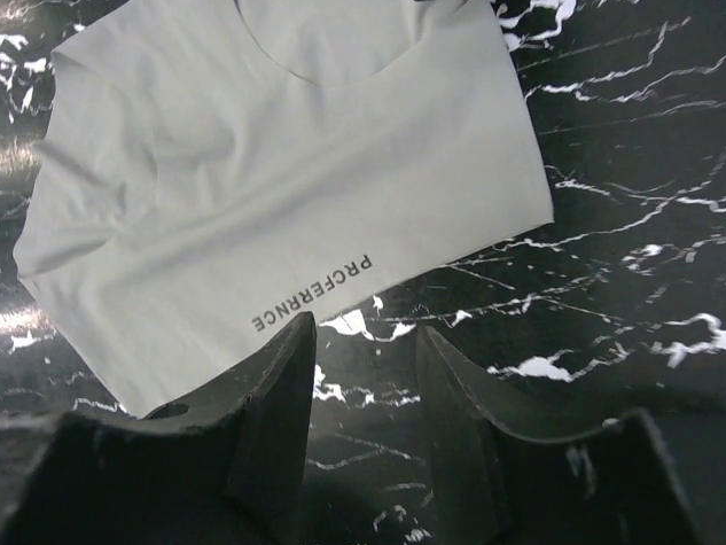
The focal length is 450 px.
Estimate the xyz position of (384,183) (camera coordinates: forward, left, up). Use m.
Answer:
(0.248, -0.012, 0.049)

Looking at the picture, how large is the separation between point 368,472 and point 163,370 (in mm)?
140

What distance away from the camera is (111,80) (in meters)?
0.264

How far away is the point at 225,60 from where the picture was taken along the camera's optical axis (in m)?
0.252

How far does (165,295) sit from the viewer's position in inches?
10.70

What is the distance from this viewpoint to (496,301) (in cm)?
24.6

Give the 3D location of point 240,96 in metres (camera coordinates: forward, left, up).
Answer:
(0.253, 0.069, 0.099)

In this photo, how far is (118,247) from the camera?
0.273 m

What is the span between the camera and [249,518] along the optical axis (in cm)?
7.4

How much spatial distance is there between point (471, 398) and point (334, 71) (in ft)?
0.699

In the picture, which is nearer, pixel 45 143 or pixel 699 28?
pixel 699 28

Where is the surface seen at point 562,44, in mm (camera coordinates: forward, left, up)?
(229, -103, 118)

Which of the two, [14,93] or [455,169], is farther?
[14,93]

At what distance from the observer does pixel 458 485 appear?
8.7 centimetres

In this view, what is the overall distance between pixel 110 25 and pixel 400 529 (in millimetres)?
342

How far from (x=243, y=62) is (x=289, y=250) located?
0.354ft

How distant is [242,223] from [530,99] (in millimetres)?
170

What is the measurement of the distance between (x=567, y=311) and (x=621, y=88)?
11.8cm

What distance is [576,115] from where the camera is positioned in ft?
0.760

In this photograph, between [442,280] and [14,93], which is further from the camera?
[14,93]

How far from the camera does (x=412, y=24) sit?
238 mm
